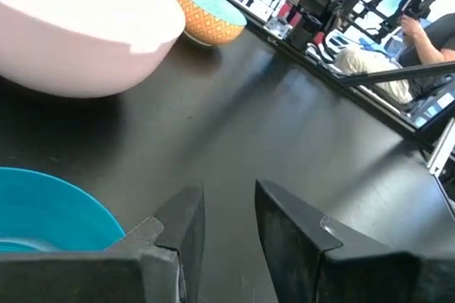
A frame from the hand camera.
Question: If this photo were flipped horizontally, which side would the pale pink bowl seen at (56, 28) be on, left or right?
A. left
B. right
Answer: B. right

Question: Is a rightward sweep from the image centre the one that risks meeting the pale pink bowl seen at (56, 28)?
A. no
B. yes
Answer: A. no

